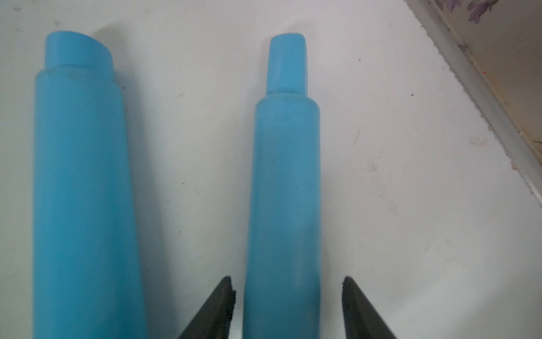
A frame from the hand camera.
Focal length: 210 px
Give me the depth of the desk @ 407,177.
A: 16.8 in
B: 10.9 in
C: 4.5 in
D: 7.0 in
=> C
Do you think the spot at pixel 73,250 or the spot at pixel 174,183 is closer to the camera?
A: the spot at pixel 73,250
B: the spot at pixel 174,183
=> A
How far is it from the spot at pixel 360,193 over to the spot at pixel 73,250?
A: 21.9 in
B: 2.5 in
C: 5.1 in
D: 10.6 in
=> C
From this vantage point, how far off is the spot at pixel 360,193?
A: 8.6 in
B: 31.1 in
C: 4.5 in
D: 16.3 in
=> C
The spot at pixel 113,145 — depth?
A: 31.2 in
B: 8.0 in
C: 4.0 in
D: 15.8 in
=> C
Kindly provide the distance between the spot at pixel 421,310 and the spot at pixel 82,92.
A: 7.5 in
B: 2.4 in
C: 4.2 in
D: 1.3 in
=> A
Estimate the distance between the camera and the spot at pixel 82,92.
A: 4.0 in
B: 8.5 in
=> A
